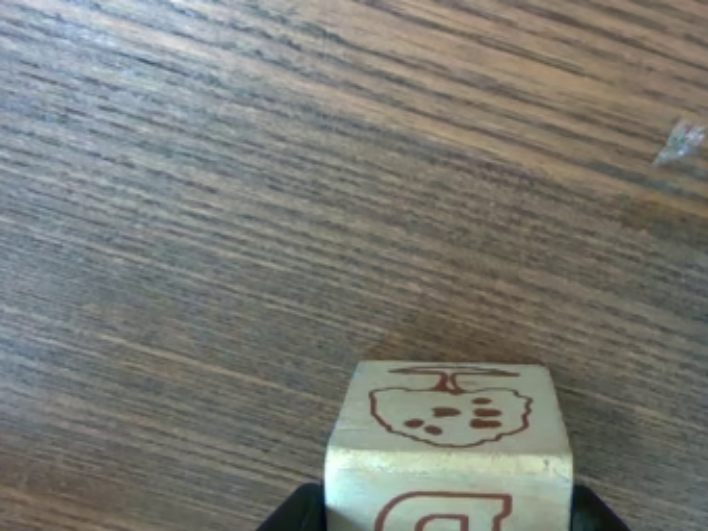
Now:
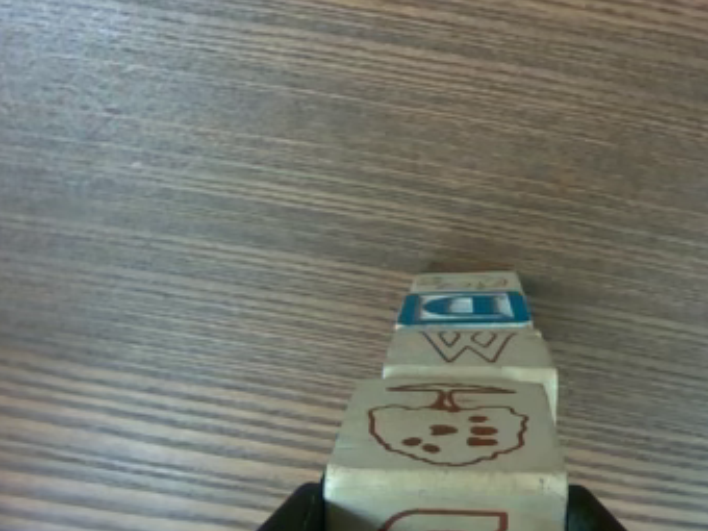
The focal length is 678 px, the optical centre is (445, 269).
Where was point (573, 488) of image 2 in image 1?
on the gripper
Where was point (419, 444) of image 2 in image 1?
moved
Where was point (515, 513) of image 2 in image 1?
moved
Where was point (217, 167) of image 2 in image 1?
out of view
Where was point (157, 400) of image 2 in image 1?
out of view
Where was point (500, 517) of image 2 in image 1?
moved
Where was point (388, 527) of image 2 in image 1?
moved
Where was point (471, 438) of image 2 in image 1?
moved
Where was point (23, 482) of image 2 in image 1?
out of view
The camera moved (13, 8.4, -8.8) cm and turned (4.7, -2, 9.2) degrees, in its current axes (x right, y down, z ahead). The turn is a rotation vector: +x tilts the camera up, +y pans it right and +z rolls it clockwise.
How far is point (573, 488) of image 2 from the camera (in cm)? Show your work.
In image 1: it moves with the camera, so can't triangulate
Estimated depth ≈ 9.0 cm
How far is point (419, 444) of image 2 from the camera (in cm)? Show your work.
In image 1: it moved, so can't triangulate
Estimated depth ≈ 9.2 cm
